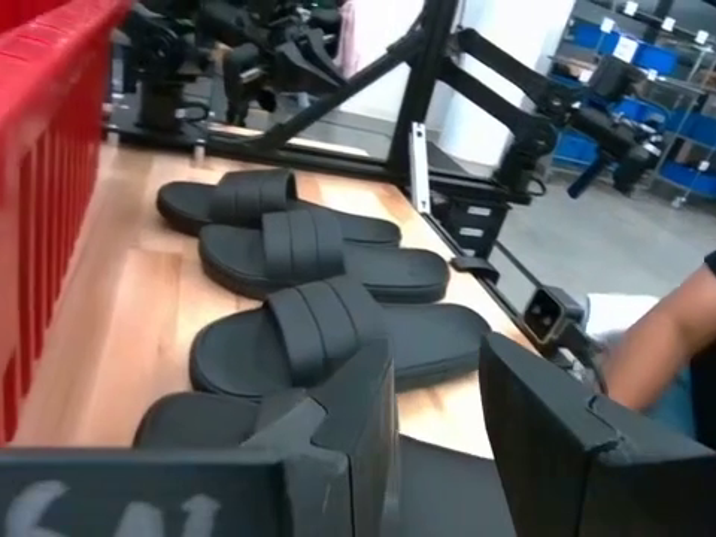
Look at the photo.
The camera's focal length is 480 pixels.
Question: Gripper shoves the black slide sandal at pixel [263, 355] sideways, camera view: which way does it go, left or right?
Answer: left

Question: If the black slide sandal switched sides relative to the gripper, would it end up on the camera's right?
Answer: yes

